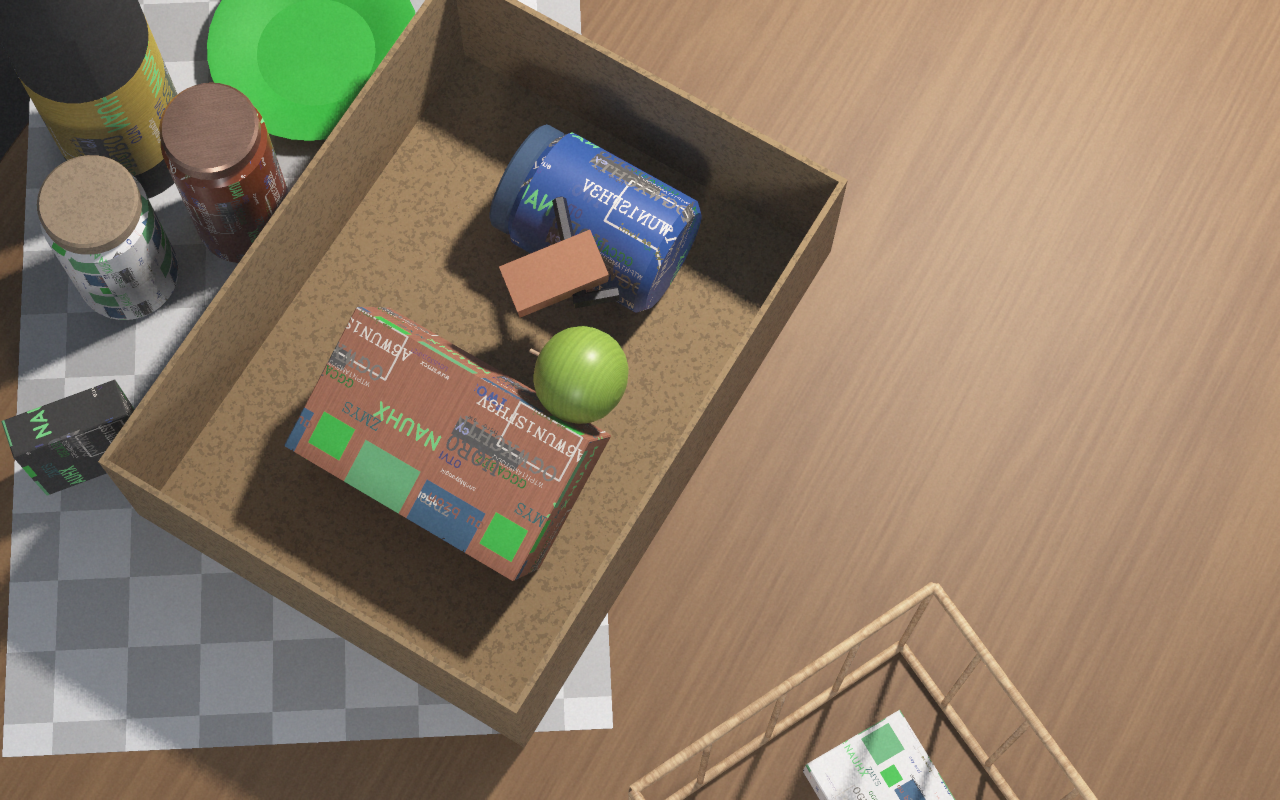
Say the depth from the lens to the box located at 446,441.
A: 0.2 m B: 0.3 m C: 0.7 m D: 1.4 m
D
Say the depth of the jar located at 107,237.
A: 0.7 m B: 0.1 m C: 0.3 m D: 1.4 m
D
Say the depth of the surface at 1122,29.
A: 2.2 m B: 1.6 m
B
